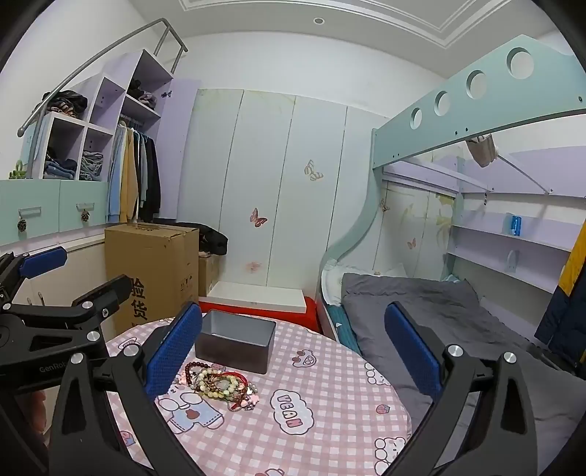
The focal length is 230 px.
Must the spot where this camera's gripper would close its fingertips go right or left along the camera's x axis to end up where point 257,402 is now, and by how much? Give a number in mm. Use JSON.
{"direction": "left", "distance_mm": 56}

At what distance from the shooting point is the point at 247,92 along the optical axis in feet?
4.675

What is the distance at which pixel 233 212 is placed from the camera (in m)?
1.558

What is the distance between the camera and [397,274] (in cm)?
160.2

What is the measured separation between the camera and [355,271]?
1602mm

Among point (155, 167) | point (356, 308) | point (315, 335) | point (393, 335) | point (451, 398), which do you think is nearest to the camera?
point (451, 398)

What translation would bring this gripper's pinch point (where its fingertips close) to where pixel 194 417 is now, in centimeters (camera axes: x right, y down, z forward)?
(-14.0, 21.8, 9.6)

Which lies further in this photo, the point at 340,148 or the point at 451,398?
the point at 340,148

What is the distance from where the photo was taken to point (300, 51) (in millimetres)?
1396

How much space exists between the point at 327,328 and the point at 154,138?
1.752 meters

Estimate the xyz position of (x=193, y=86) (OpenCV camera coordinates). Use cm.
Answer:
(-75.6, -115.8, 131.8)

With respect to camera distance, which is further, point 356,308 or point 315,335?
point 356,308

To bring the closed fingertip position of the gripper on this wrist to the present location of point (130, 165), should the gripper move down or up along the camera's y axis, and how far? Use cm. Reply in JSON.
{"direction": "up", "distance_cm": 46.0}

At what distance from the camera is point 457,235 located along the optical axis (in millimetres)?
1585

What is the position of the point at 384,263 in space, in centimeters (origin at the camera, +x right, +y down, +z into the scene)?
(71.4, 19.0, 165.2)

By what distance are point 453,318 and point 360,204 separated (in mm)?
1008

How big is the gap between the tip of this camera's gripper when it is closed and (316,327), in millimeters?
1324

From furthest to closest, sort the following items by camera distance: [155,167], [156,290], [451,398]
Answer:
[155,167] → [156,290] → [451,398]

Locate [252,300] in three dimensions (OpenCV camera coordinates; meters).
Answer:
(-0.249, 0.386, 1.367)

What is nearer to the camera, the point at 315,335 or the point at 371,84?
the point at 315,335

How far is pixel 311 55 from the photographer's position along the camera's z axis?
1.406 m

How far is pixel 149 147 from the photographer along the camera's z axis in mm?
1206

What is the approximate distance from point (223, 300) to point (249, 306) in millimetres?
165

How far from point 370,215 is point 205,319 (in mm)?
1411

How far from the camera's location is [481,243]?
126.5 cm

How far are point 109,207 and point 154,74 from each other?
1.069 metres

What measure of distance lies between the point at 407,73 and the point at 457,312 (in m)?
1.982
